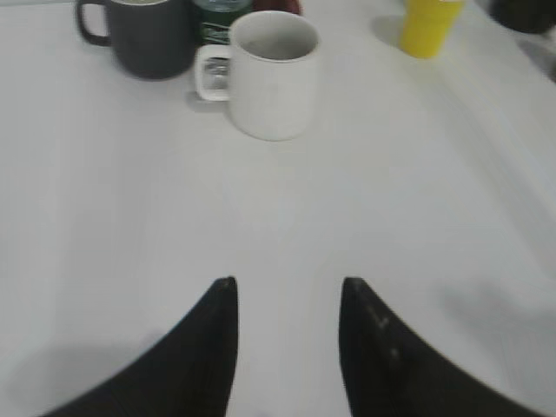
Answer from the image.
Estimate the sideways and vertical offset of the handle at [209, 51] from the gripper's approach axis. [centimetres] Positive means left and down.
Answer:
6.4, -5.4
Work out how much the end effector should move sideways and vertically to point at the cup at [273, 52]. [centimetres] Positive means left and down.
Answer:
0.9, -5.1
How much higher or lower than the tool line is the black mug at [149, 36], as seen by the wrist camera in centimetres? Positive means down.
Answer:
-6.5
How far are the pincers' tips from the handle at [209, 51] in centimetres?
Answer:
30.8
